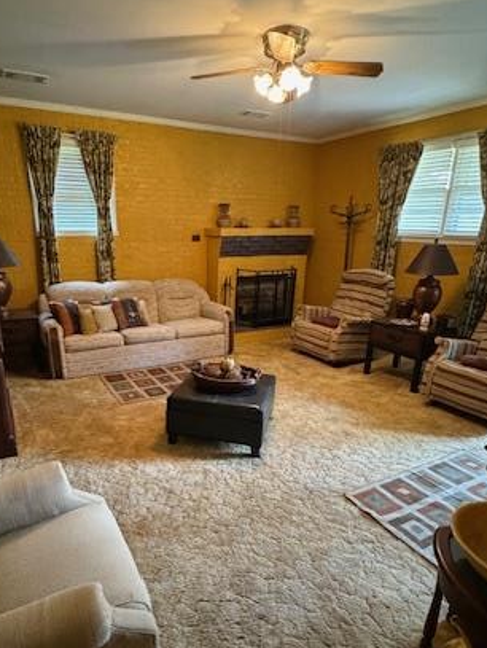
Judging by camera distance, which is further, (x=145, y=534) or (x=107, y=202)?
(x=107, y=202)

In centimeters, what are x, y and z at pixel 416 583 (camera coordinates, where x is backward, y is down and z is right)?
(-189, 122, 80)

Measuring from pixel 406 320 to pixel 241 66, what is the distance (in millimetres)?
2972

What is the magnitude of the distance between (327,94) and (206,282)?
8.90 feet

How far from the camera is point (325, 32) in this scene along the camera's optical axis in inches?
121

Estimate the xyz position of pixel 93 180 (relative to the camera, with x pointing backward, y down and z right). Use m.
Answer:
(-4.99, -1.68, -1.82)

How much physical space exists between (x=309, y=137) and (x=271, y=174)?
0.79m

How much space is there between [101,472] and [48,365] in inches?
79.9

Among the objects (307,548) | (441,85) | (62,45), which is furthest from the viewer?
(441,85)

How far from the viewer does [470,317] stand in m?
4.70

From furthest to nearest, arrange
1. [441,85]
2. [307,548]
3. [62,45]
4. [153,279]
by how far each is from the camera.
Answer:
[153,279] > [441,85] > [62,45] > [307,548]

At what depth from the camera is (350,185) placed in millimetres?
6294

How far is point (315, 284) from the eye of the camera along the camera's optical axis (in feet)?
22.6

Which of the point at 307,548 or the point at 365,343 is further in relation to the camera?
the point at 365,343

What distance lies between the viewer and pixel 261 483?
2.58 m

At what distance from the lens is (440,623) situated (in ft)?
5.35

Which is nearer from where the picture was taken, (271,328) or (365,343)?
(365,343)

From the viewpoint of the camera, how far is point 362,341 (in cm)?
508

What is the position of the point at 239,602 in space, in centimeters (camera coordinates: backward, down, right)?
(-170, 123, -2)

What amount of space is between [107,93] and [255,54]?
1.71 metres

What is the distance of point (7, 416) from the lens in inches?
104

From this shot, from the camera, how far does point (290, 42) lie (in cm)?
288

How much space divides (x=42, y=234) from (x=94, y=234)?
63cm
